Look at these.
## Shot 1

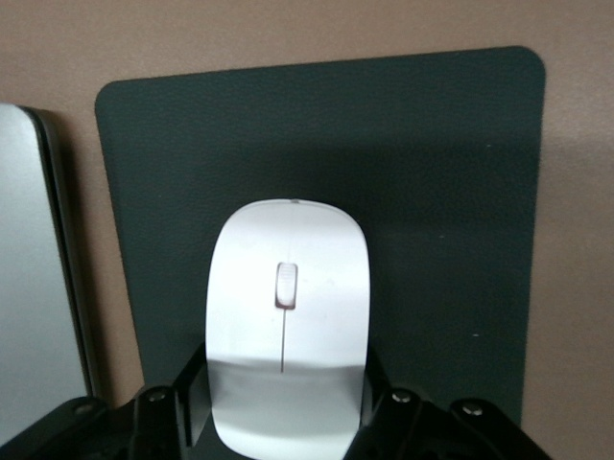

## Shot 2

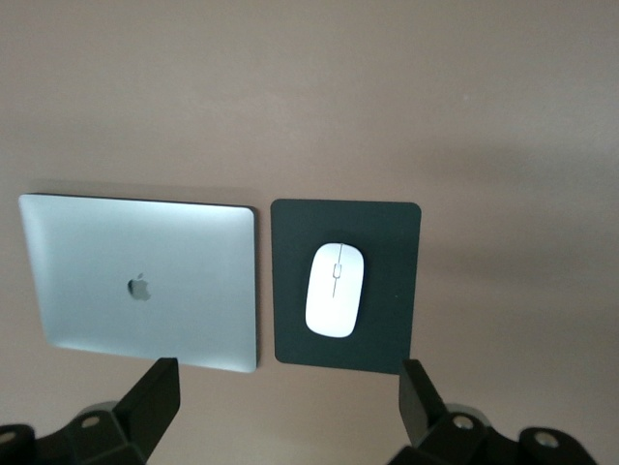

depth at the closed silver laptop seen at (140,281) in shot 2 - 18.2 in
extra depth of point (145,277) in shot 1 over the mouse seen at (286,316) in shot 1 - 1.2 in
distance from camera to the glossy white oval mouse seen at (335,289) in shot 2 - 16.4 in
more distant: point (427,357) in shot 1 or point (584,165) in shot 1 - Point (427,357) in shot 1
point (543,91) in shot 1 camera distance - 5.0 in
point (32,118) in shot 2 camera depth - 17.2 in
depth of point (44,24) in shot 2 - 16.0 in
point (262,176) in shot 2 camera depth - 16.2 in
